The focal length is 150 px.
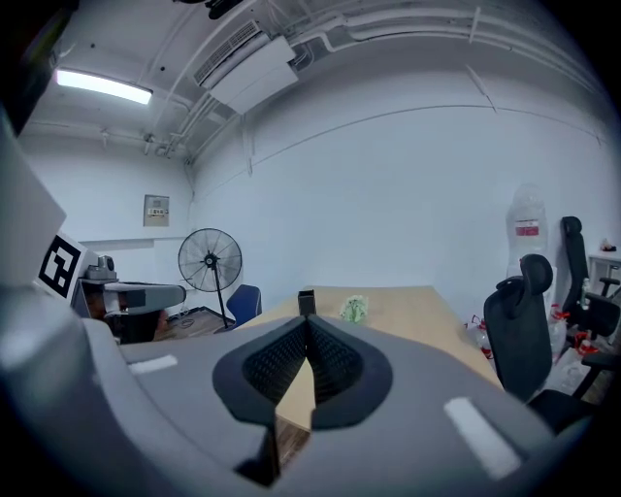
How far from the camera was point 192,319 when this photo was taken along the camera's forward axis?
2125mm

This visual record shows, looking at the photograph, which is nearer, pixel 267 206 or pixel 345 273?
pixel 345 273

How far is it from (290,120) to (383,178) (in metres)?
1.210

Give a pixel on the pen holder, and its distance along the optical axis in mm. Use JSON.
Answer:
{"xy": [307, 303], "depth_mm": 753}

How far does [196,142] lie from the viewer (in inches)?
83.13

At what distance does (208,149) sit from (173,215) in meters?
1.451

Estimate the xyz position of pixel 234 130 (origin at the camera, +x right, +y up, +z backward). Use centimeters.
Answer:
(-113.6, 180.6, -181.9)

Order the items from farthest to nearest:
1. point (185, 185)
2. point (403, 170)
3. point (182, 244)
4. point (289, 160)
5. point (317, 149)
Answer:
point (185, 185) → point (182, 244) → point (289, 160) → point (317, 149) → point (403, 170)

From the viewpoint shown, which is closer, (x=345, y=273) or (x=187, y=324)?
(x=345, y=273)

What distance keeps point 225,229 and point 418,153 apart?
7.616ft

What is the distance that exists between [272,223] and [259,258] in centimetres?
43.3

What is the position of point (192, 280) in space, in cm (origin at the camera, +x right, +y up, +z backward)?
(-147.3, -44.8, -159.2)

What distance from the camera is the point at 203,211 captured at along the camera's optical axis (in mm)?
2279

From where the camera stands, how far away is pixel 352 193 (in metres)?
1.103

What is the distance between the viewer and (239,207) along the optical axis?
5.775ft

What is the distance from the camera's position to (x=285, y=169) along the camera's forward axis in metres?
1.392

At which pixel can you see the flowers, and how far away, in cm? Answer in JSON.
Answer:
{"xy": [352, 309], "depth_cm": 66.0}

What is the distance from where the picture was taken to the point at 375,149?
981 mm

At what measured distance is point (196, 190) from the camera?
2432 mm
